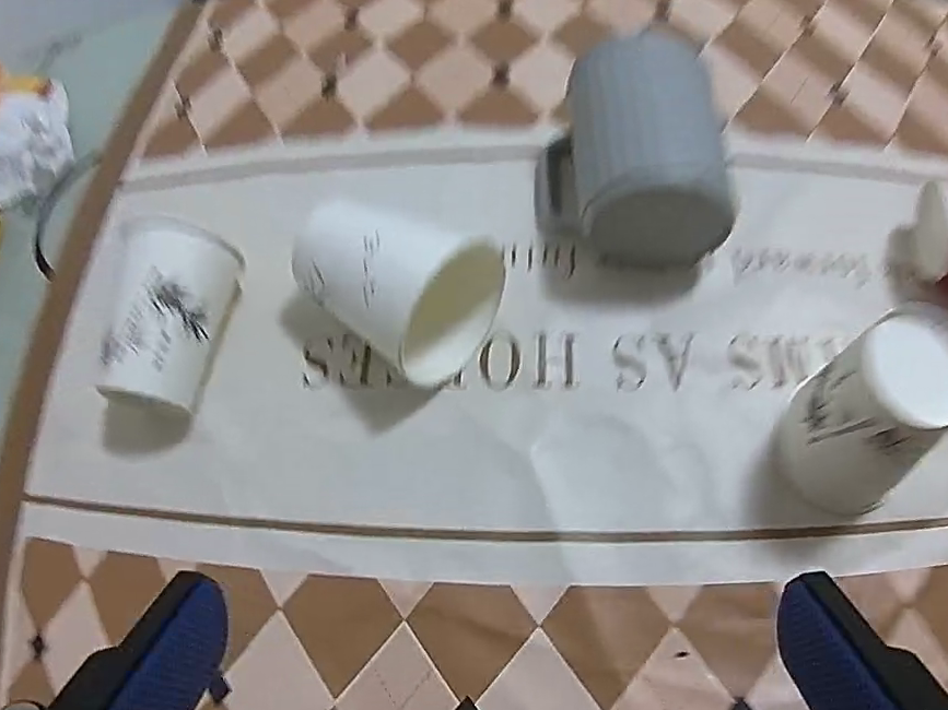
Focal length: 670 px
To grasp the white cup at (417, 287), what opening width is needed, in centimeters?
Roughly 6.1 centimeters.
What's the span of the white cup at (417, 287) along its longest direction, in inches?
Roughly 4.1 inches.
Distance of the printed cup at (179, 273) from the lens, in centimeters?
Roughly 30.3 centimeters.
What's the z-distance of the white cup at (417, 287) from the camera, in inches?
Roughly 10.9 inches.
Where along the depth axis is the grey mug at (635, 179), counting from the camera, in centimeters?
Roughly 28.9 centimeters.
